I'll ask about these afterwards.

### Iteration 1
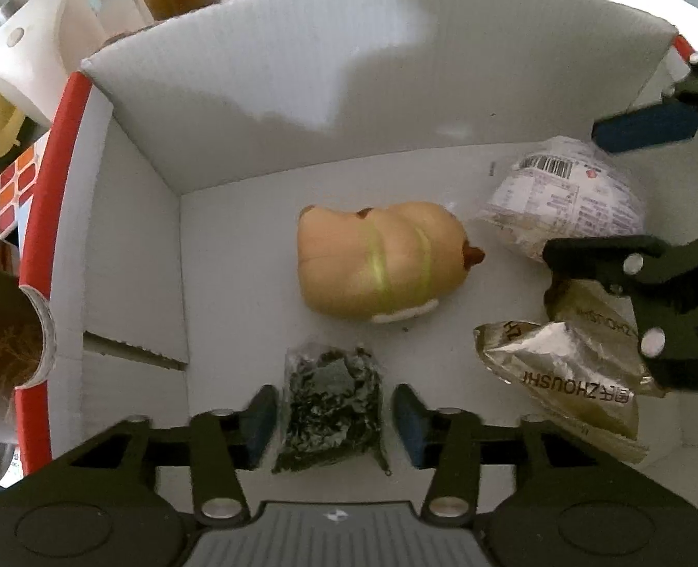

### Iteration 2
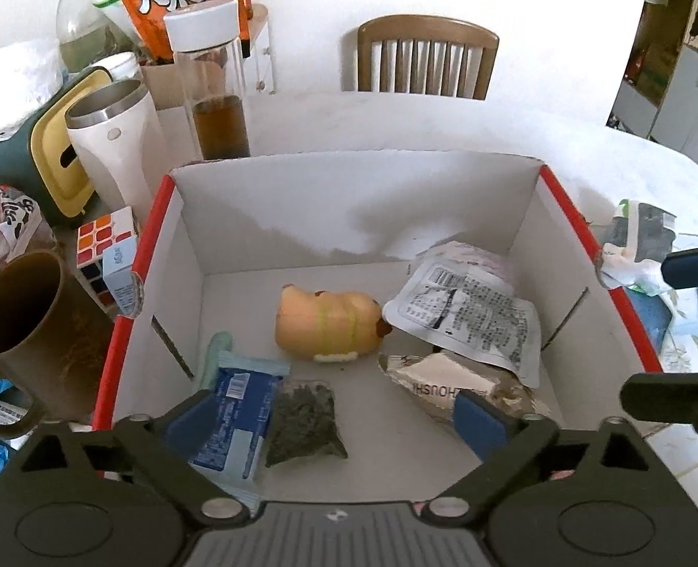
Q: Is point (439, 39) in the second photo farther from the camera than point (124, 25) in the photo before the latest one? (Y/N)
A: Y
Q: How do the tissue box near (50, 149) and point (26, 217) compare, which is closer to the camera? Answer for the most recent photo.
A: point (26, 217)
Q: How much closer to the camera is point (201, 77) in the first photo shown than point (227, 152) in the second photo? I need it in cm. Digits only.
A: 24.1
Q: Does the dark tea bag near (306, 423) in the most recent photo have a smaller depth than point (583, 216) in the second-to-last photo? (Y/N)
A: N
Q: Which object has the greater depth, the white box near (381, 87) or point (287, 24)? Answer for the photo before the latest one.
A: white box near (381, 87)
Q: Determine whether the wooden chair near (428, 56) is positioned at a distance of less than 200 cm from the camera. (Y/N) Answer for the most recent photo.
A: Y
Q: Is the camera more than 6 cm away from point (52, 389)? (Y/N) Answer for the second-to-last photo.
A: Y
